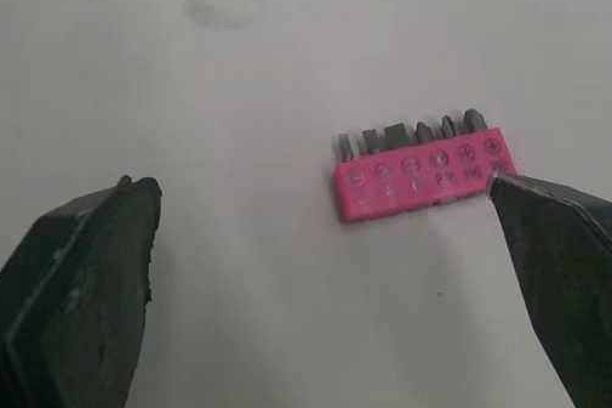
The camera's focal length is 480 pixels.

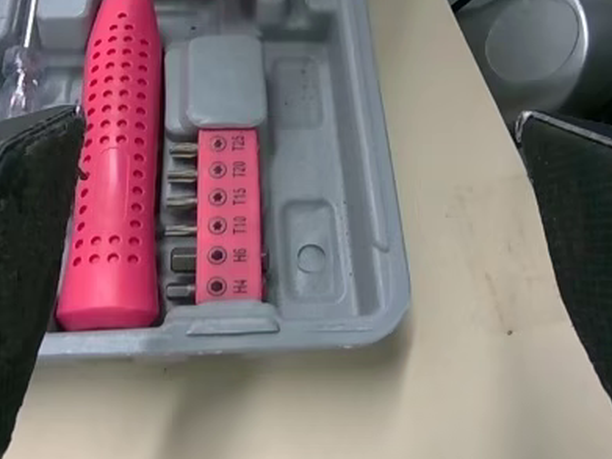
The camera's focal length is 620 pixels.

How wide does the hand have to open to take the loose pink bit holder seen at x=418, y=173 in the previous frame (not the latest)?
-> 1.8 cm
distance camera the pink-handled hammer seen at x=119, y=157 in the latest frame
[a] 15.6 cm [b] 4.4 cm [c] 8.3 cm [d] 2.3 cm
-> a
